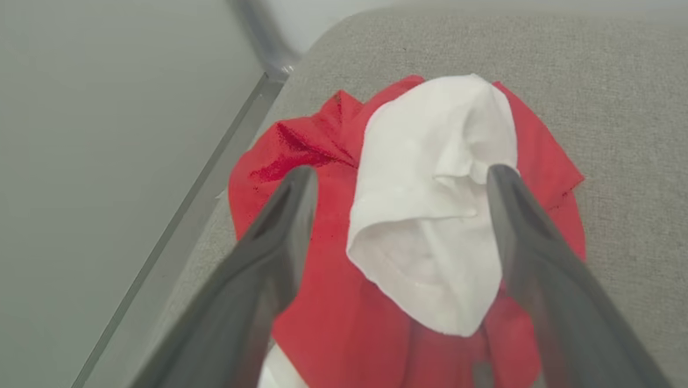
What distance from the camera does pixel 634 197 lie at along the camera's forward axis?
22.0 centimetres

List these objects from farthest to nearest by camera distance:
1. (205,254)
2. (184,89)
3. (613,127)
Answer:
(184,89), (205,254), (613,127)

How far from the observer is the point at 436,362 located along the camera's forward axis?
0.179 m

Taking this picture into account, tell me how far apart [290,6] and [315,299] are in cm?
61.3

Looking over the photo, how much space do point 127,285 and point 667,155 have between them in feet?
1.932

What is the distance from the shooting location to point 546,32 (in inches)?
12.34

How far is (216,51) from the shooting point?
0.625 m

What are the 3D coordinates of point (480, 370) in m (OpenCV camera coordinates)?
(0.064, 0.084, 0.202)

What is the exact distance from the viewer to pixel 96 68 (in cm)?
48.0

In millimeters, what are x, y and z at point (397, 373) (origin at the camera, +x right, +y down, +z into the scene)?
(21, 69, 170)

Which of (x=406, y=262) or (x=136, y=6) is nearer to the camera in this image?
(x=406, y=262)

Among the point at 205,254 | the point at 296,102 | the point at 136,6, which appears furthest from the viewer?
the point at 136,6

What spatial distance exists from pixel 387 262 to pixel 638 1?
1.615 feet

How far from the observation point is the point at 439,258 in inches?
6.44

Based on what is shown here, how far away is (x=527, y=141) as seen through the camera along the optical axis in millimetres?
205

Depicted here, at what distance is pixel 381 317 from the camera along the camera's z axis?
0.172m

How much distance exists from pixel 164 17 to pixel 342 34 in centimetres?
26.7

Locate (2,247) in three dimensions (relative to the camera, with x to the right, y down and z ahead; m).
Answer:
(-0.312, 0.047, 0.443)

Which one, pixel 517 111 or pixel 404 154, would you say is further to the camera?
pixel 517 111

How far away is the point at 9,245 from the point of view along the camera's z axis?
1.469 feet

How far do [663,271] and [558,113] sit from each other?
11.7 cm

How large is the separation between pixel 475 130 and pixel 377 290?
0.076m

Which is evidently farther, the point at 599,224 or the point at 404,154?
the point at 599,224
